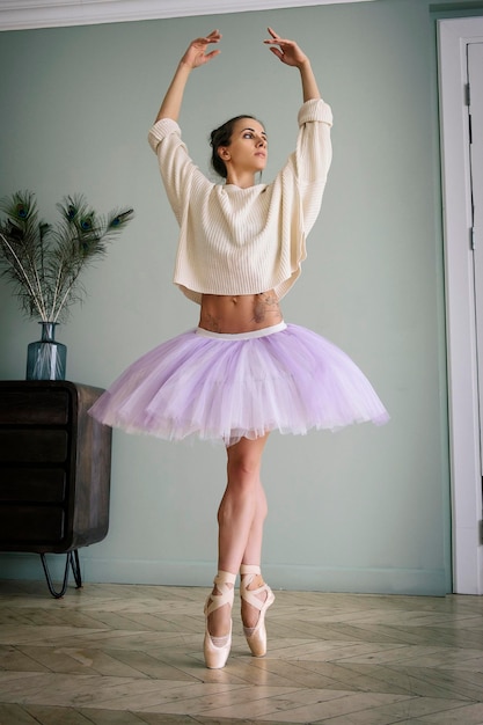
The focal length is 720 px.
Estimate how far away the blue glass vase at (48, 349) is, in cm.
308.4
